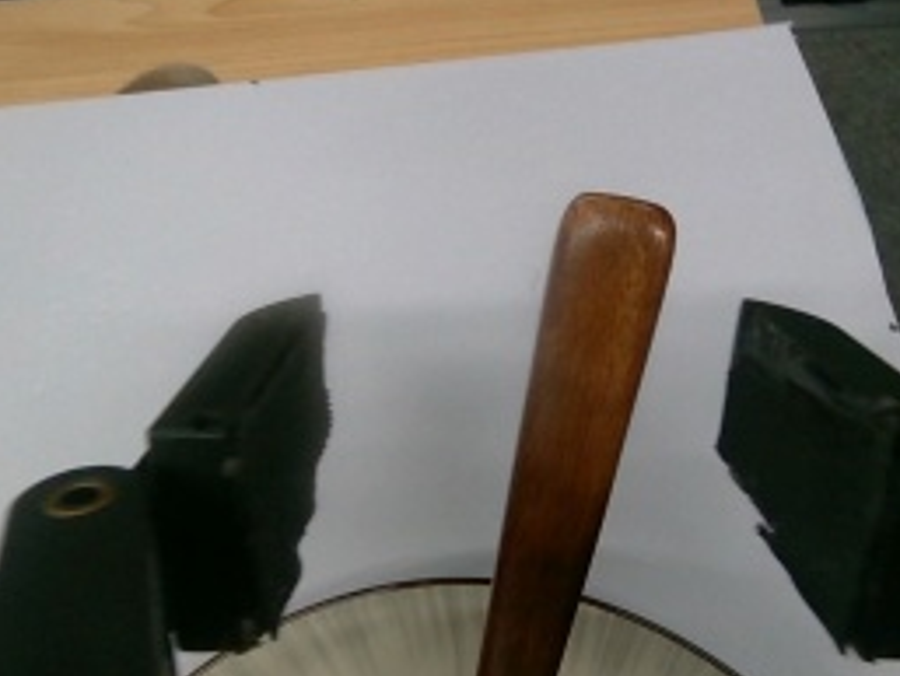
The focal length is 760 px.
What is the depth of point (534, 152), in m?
0.26
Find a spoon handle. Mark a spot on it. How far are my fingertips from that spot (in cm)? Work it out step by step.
Where the fingertips would meet: at (510, 362), depth ~ 11.2 cm
Spoon handle: at (576, 457), depth ~ 8.7 cm
Ahead = object depth - fingertip depth = 8.7 - 11.2 = -2.5 cm
Right of the fingertips ~ 0.6 cm
Down from the fingertips ~ 0.9 cm
Total distance = sqrt(ahead**2 + right**2 + down**2) = sqrt((-2.5)**2 + 0.6**2 + 0.9**2) = 2.7 cm
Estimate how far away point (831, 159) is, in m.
0.25
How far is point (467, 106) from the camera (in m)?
0.28
